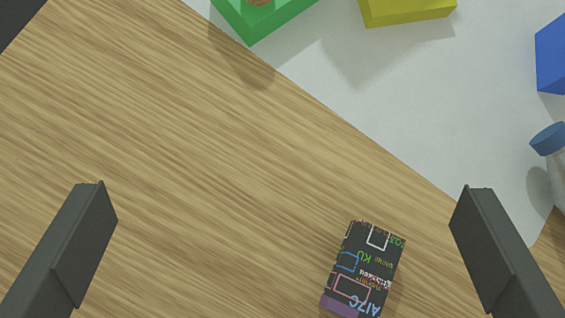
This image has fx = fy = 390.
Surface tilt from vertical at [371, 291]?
90°
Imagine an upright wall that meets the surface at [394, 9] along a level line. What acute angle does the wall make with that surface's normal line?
2°
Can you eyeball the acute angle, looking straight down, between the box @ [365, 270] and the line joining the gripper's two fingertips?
67°
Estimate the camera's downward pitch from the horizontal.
75°
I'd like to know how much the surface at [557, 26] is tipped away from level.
90°
